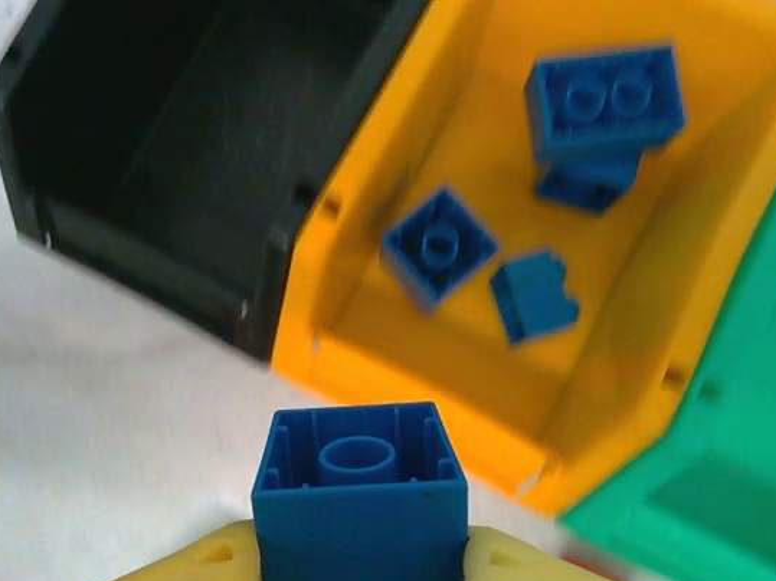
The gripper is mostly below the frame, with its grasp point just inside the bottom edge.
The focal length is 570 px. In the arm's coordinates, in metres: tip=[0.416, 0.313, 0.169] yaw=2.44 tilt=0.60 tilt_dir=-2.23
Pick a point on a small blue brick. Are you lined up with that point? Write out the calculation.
Small blue brick: at (527, 286)
Going straight down, the gripper lands at: (362, 560)
Gap right in the image ≈ 0.060 m
Gap up in the image ≈ 0.073 m
Image right, in the arm's axes = (cos(yaw), sin(yaw)) = (cos(2.44), sin(2.44)) = (-0.764, 0.645)
Image up, in the arm's axes = (-sin(yaw), cos(yaw)) = (-0.645, -0.764)
Move = gap right × image right + gap up × image up = 0.060 × (-0.764, 0.645) + 0.073 × (-0.645, -0.764) = (-0.093, -0.017) m
Goal = tip + move = (0.416, 0.313) + (-0.093, -0.017) = (0.323, 0.296) m
Length of the move = √((-0.093)² + (-0.017)²) = 0.095 m
Lined up (within 0.02 m)? 0.095 ≥ 0.02, so no
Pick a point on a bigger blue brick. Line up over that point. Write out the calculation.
Bigger blue brick: at (362, 489)
Going straight down, the gripper lands at: (362, 560)
Gap right in the image ≈ 0.001 m
Gap up in the image ≈ 0.013 m
Image right, in the arm's axes = (cos(yaw), sin(yaw)) = (cos(2.44), sin(2.44)) = (-0.764, 0.645)
Image up, in the arm's axes = (-sin(yaw), cos(yaw)) = (-0.645, -0.764)
Move = gap right × image right + gap up × image up = 0.001 × (-0.764, 0.645) + 0.013 × (-0.645, -0.764) = (-0.009, -0.009) m
Goal = tip + move = (0.416, 0.313) + (-0.009, -0.009) = (0.407, 0.304) m
Length of the move = √((-0.009)² + (-0.009)²) = 0.013 m
Already lined up (within 0.02 m)? 0.013 < 0.02, so yes
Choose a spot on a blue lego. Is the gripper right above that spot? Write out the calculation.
Blue lego: at (438, 245)
Going straight down, the gripper lands at: (362, 560)
Gap right in the image ≈ 0.028 m
Gap up in the image ≈ 0.091 m
Image right, in the arm's axes = (cos(yaw), sin(yaw)) = (cos(2.44), sin(2.44)) = (-0.764, 0.645)
Image up, in the arm's axes = (-sin(yaw), cos(yaw)) = (-0.645, -0.764)
Move = gap right × image right + gap up × image up = 0.028 × (-0.764, 0.645) + 0.091 × (-0.645, -0.764) = (-0.080, -0.051) m
Goal = tip + move = (0.416, 0.313) + (-0.080, -0.051) = (0.336, 0.262) m
Length of the move = √((-0.080)² + (-0.051)²) = 0.095 m
Lined up (within 0.02 m)? 0.095 ≥ 0.02, so no
